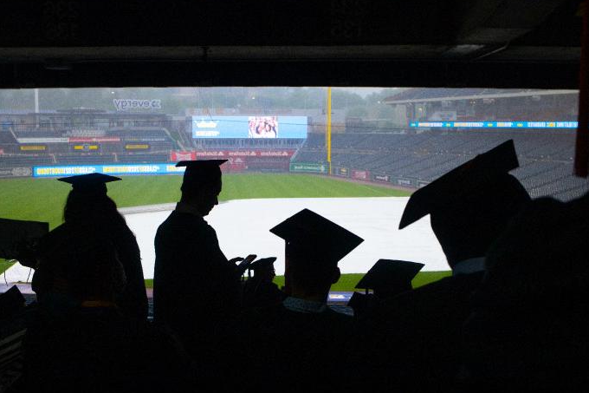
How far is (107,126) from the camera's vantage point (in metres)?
38.8

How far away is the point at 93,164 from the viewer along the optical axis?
37845mm

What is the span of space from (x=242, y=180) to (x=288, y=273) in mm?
37191

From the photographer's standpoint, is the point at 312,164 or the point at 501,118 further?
the point at 312,164

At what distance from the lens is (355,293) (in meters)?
3.55

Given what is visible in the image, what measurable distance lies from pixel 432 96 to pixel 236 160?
15.9m

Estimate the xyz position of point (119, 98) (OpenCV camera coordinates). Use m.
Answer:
(-13.62, -7.64, 41.76)

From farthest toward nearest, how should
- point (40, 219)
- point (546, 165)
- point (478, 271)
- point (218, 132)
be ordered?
point (218, 132), point (546, 165), point (40, 219), point (478, 271)

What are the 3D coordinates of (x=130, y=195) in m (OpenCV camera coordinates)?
(-9.75, -0.05, 31.85)

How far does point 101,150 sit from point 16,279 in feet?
93.2

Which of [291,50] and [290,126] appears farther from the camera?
[290,126]

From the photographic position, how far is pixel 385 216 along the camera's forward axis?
24.4 metres

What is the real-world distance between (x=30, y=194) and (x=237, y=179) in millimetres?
14147

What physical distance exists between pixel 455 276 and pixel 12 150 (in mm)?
41592

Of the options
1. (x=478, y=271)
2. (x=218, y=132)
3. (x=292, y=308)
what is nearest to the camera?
(x=478, y=271)

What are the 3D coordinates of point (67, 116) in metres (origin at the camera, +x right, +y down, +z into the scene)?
(-16.11, -5.67, 38.09)

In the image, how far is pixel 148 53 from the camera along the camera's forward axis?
14.0ft

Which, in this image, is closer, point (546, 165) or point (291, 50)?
point (291, 50)

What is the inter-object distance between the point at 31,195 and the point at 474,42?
3134cm

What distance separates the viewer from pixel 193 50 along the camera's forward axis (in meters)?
4.15

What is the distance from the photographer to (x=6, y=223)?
4.05 meters

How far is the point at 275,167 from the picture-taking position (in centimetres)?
4364

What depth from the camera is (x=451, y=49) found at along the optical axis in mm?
3977
